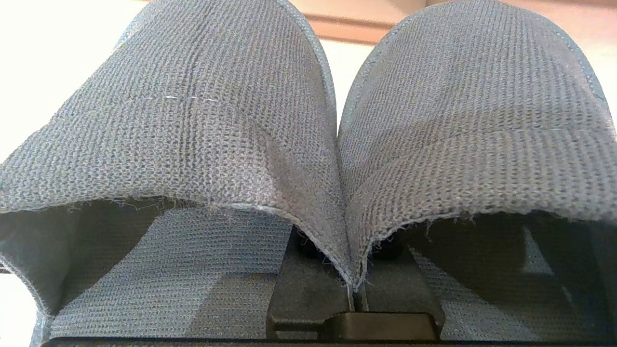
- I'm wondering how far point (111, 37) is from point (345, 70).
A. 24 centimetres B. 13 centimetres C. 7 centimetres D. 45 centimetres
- D. 45 centimetres
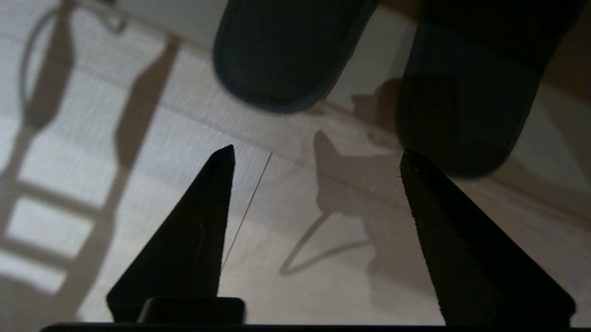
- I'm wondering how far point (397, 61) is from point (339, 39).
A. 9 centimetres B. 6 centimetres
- A. 9 centimetres
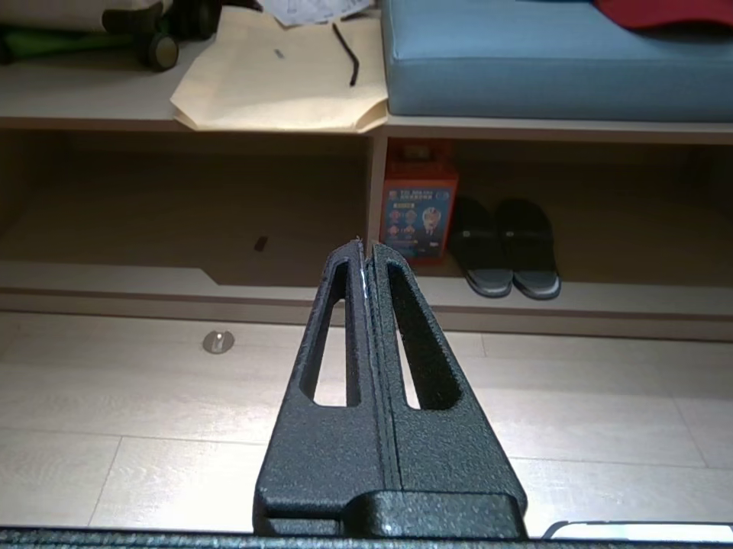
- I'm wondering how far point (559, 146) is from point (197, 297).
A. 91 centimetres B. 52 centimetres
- A. 91 centimetres
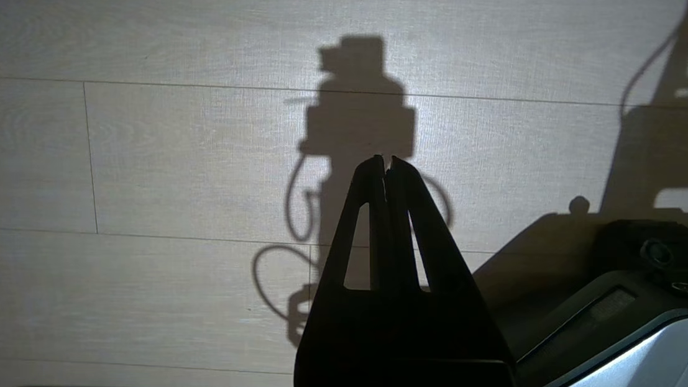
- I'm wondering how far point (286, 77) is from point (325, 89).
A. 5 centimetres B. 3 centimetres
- A. 5 centimetres
